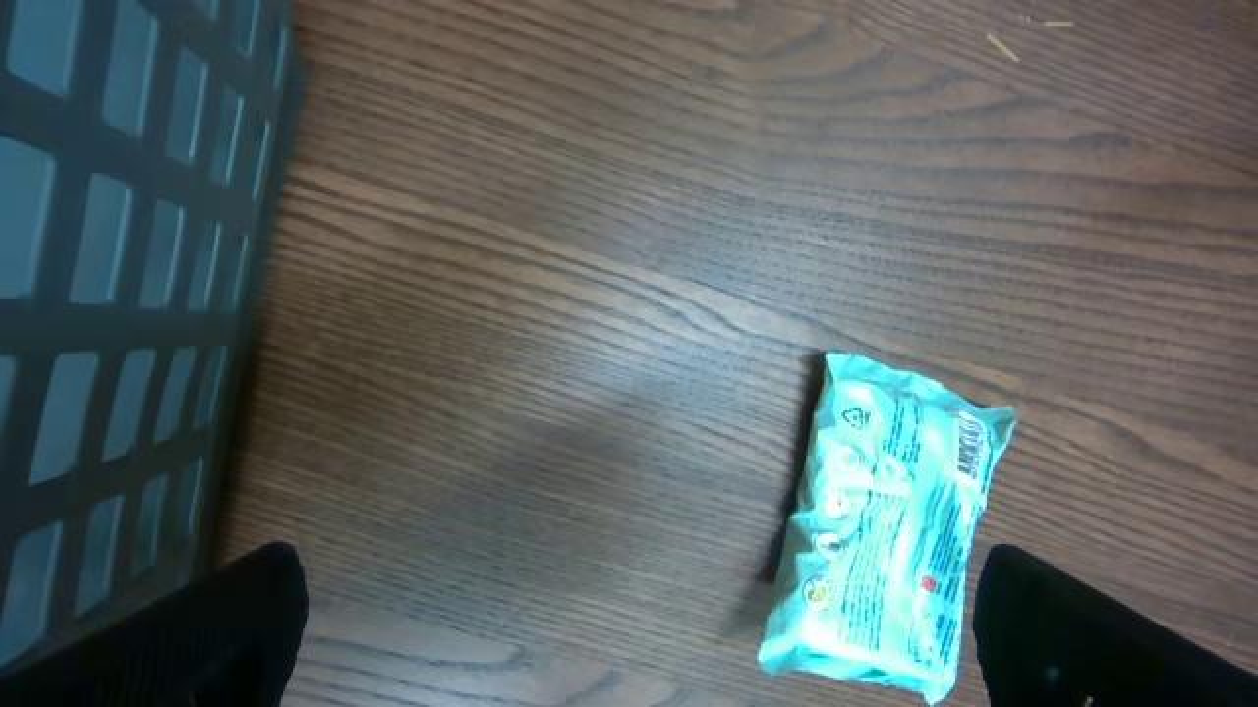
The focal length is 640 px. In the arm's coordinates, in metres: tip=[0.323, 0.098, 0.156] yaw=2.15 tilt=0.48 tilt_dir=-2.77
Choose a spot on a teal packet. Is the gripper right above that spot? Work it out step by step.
Teal packet: at (907, 448)
Where the gripper would land: (585, 441)
Error right in the image ~ 0.125 m
Error up in the image ~ -0.001 m
Image right, in the arm's axes = (cos(yaw), sin(yaw)) = (cos(2.15), sin(2.15)) = (-0.547, 0.837)
Image up, in the arm's axes = (-sin(yaw), cos(yaw)) = (-0.837, -0.547)
Move = error right * image right + error up * image up = 0.125 * (-0.547, 0.837) + (-0.001) * (-0.837, -0.547) = (-0.068, 0.105) m
Goal = tip + move = (0.323, 0.098) + (-0.068, 0.105) = (0.255, 0.203) m
Distance to move = sqrt((-0.068)**2 + 0.105**2) = 0.125 m
Lined up (within 0.02 m)? 0.125 >= 0.02, so no
